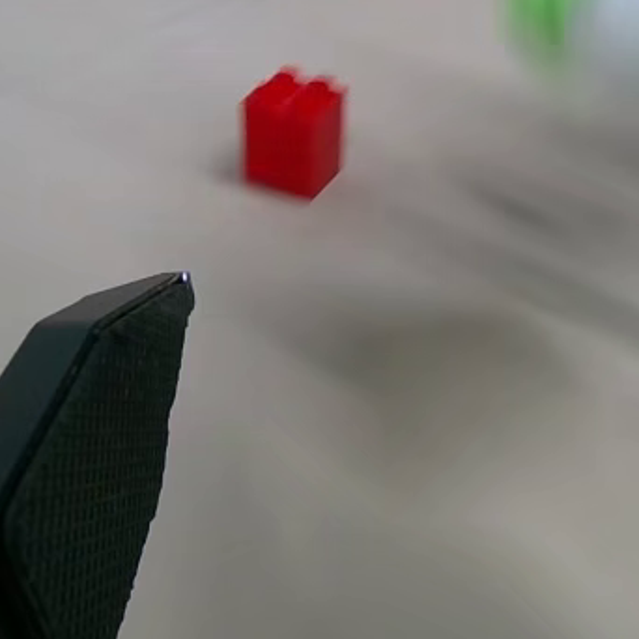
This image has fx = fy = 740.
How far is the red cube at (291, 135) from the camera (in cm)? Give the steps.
Physical span ~ 4.9 cm
Opposite edges: (289, 194), (294, 69)
Span in pixels = sqrt((294 - 289)**2 + (194 - 69)**2) = 125 px
Distance = focal length * physical span / span in pixels = 740 * 4.9 / 125 = 29.0 cm
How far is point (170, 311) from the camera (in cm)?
9.3
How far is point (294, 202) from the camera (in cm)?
28.2
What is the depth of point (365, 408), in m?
0.20
